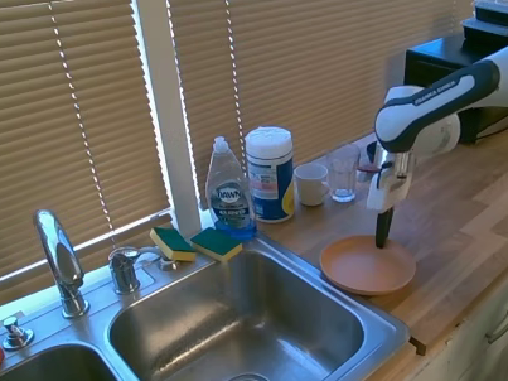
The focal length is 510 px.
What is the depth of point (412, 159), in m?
1.051
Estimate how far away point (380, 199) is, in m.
1.002
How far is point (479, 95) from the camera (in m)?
0.803
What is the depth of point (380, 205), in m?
1.002
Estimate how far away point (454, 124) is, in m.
0.964
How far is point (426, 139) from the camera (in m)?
0.928
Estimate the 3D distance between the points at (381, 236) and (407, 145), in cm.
26.5
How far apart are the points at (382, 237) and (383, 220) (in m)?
0.042
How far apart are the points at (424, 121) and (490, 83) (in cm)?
12.7
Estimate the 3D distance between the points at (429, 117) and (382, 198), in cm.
20.6
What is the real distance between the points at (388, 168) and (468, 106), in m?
0.252
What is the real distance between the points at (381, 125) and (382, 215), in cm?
23.6
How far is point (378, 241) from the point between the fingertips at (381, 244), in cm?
1.4
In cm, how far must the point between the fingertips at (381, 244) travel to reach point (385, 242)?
1.5
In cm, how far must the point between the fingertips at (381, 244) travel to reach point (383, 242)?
1.6
